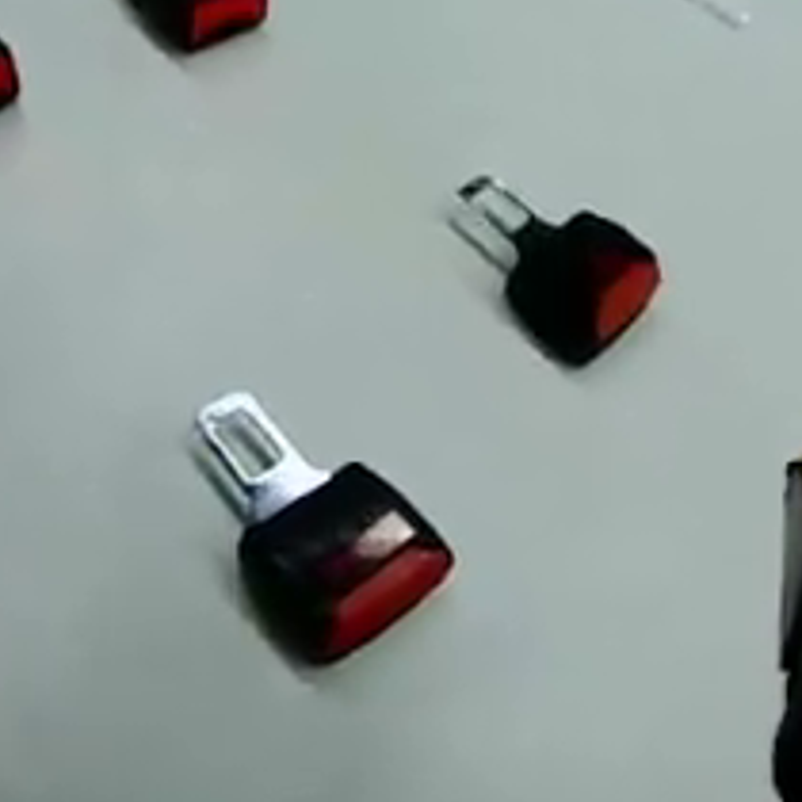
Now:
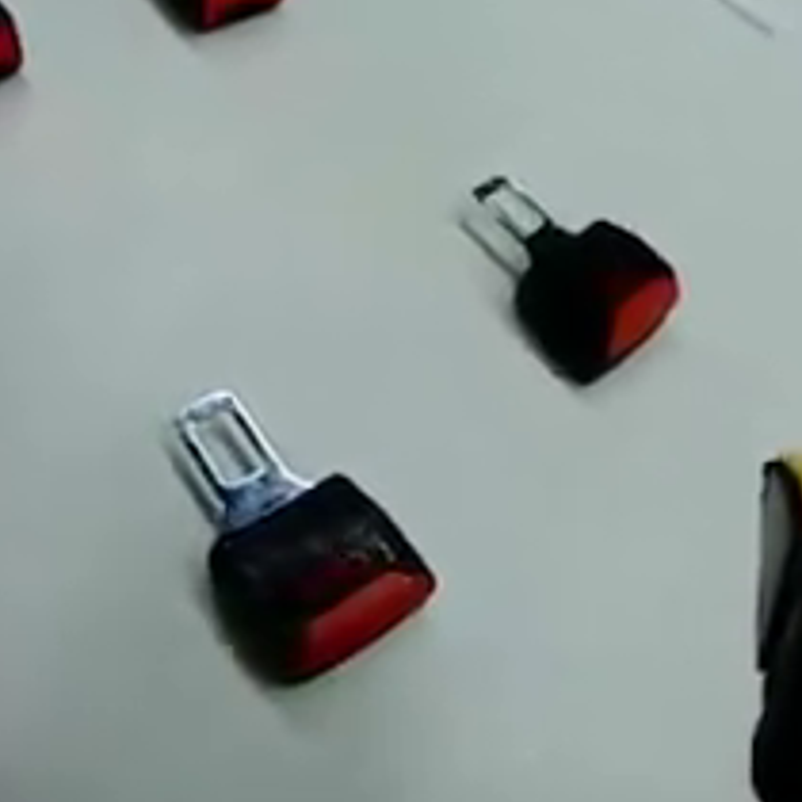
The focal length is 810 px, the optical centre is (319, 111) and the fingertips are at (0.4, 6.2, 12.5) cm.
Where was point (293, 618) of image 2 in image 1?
[323, 600]
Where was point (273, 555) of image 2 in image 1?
[300, 544]
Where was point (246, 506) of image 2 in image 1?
[269, 498]
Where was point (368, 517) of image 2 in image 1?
[387, 501]
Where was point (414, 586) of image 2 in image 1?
[434, 562]
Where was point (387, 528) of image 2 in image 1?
[406, 510]
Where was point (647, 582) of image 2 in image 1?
[651, 552]
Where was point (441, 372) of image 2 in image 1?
[436, 363]
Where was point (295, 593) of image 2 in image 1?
[324, 578]
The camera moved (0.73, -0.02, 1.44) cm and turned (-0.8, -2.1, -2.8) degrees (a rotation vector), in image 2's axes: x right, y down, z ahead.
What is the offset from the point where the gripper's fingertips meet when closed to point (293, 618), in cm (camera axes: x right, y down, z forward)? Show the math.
In image 1: (323, 600)
Lens distortion: too large to triangulate
Depth ≈ 17.3 cm
Right of the camera ≈ -0.6 cm
Down from the camera ≈ 12.6 cm
Offset = (right, down, depth) - fingertips = (-0.6, 12.6, 17.3) - (0.4, 6.2, 12.5) = (-1.0, 6.4, 4.8) cm
Is that point where the fingertips would close? no
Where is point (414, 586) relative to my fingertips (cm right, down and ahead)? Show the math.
In image 1: (434, 562)
Lens distortion: too large to triangulate
Depth ≈ 18.7 cm
Right of the camera ≈ 2.5 cm
Down from the camera ≈ 12.6 cm
Offset = (right, down, depth) - fingertips = (2.5, 12.6, 18.7) - (0.4, 6.2, 12.5) = (2.1, 6.4, 6.2) cm
Is that point where the fingertips would close? no
